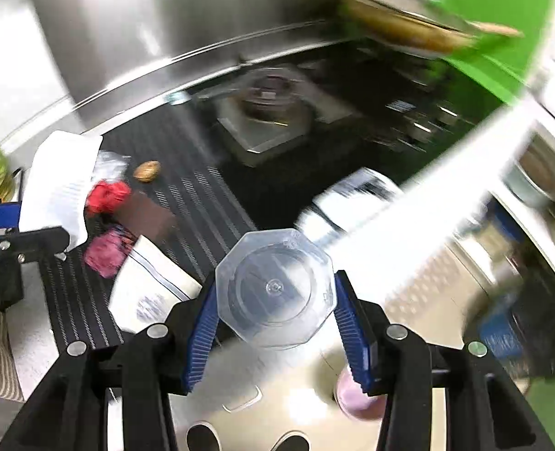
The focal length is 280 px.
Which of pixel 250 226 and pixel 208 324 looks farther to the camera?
pixel 250 226

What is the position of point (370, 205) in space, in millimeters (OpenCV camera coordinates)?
(118, -25, 345)

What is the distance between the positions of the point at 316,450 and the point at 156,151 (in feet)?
2.707

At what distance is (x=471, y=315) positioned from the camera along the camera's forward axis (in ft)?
3.280

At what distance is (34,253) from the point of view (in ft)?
0.397

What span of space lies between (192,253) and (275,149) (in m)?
0.185

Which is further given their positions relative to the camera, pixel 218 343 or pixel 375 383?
pixel 218 343

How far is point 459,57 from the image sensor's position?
2.075ft

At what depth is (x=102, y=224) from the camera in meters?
0.333

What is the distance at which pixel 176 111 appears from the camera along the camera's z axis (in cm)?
45.6

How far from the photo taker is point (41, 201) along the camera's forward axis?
127mm

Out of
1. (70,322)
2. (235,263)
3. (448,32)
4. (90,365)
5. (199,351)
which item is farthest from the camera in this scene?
(448,32)

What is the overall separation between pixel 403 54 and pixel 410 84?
140mm

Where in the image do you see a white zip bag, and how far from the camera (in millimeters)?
[151,286], 286 millimeters

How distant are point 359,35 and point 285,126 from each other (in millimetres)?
501

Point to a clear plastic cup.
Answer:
(275, 288)

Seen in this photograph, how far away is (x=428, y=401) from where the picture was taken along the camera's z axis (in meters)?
0.048

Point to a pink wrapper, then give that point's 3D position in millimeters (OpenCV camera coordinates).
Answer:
(106, 254), at (-193, 35, 275)

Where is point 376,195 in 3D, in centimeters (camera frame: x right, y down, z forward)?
(12.9, -3.9, 35.4)

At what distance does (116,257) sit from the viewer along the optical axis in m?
0.285
